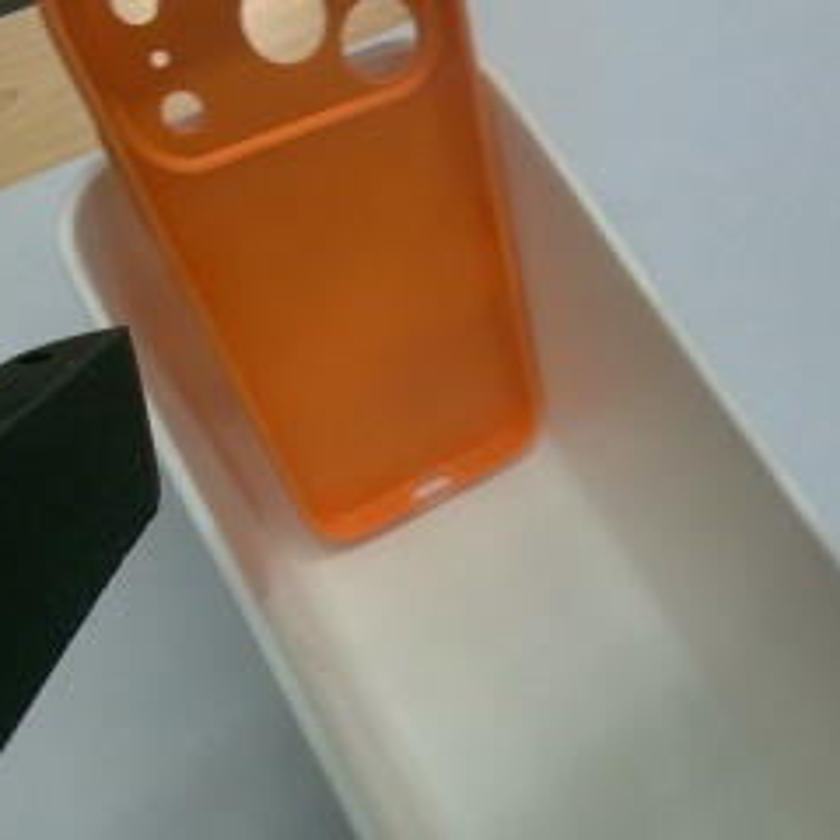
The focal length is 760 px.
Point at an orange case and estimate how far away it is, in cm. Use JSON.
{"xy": [323, 208], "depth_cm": 16.6}
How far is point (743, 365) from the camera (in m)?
0.249
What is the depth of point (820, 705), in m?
0.166
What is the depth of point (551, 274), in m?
0.182
